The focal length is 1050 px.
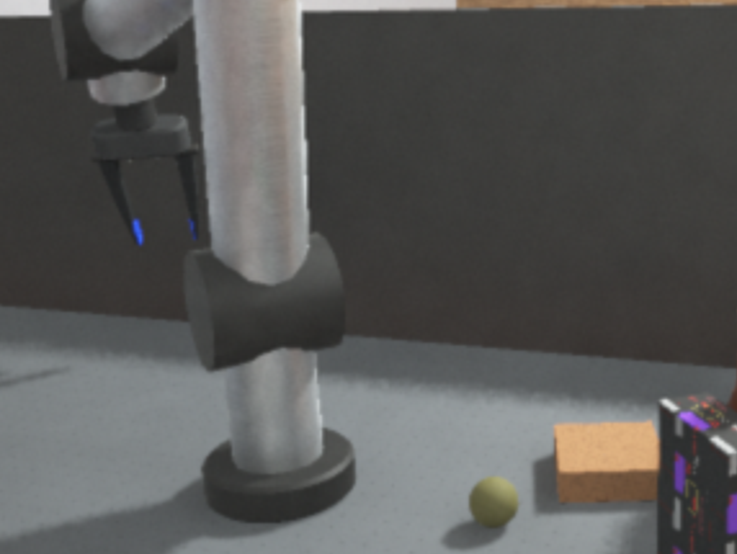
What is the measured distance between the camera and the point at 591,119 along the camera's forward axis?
51.53 inches

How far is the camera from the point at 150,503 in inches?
38.88

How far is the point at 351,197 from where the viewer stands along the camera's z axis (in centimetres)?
148.8

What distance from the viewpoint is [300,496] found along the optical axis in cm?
92.4

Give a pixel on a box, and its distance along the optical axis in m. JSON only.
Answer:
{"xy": [717, 539], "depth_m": 0.631}

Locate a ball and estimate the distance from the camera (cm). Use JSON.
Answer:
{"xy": [493, 501], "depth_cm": 86.6}

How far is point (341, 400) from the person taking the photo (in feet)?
3.892

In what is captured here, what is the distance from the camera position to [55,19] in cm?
116.6

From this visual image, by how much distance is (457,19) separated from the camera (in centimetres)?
135.0

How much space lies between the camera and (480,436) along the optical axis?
1065 mm
